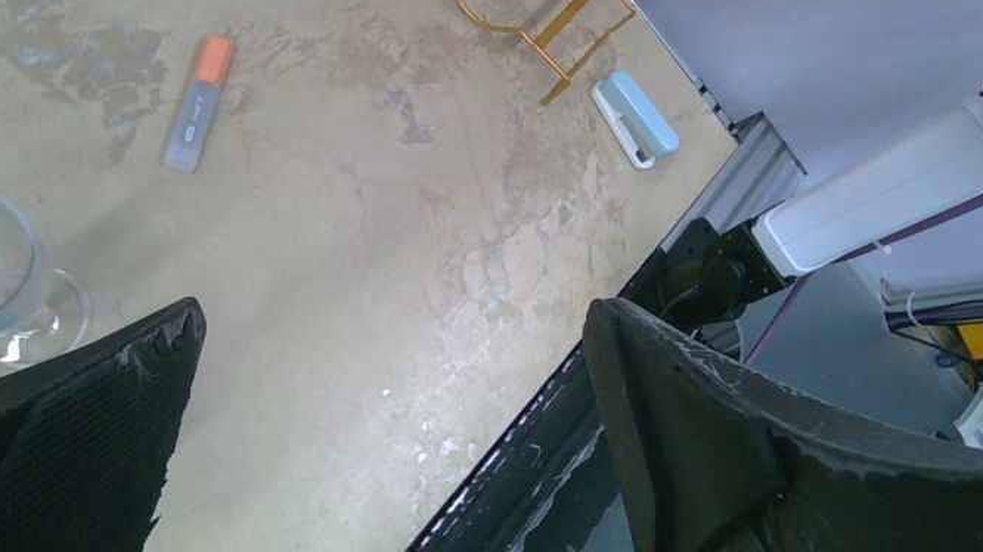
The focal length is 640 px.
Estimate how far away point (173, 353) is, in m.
0.129
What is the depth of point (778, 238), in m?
0.502
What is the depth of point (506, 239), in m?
0.592
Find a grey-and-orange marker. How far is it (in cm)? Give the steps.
Pixel: (185, 146)
Endpoints: (178, 169), (221, 37)
Size in pixels = sqrt((221 - 178)^2 + (169 - 37)^2) = 139 px
Actual size: about 11.4 cm
Distance from the camera = focal length * actual size / size in pixels = 640 * 11.4 / 139 = 52.5 cm
